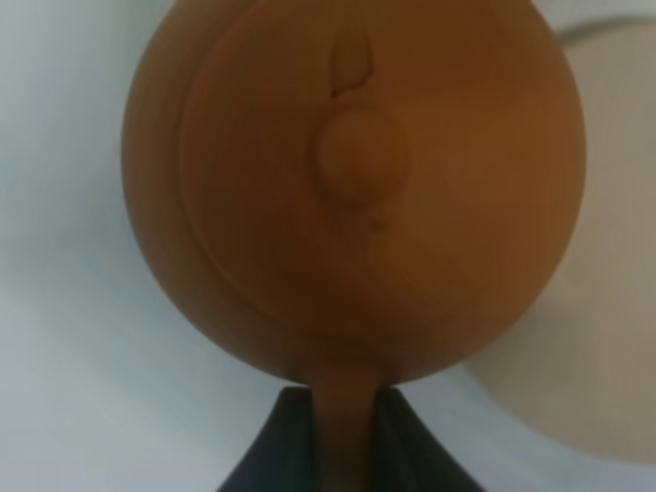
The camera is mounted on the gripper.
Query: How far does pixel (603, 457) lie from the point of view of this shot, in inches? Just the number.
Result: 7.3
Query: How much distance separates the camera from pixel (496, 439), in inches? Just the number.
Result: 7.6
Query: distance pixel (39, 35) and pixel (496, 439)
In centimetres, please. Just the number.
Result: 19.4
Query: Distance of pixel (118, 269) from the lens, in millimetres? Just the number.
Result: 220
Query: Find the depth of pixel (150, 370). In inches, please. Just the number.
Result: 9.0
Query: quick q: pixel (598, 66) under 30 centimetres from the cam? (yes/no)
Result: Yes
